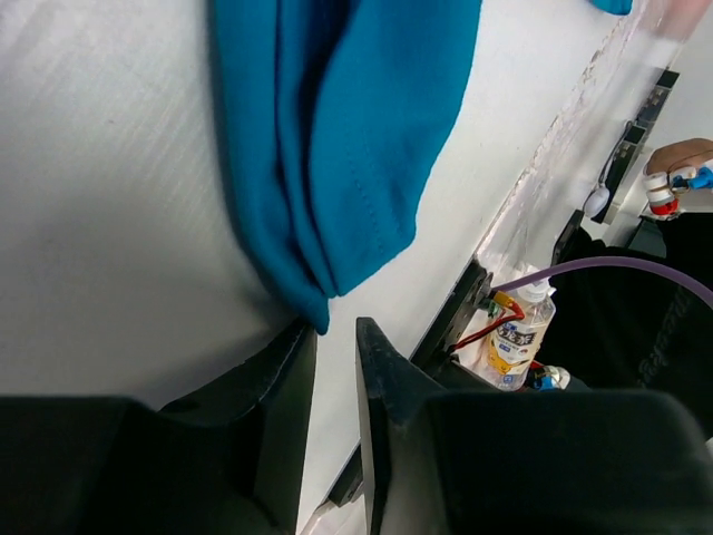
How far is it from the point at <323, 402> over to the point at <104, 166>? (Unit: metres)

0.159 m

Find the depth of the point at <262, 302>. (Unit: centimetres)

12.4 cm

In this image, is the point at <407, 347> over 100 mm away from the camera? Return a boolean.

True

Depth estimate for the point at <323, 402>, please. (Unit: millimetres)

206 mm

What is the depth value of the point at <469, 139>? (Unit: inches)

7.5 in

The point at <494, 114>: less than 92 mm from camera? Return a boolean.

False

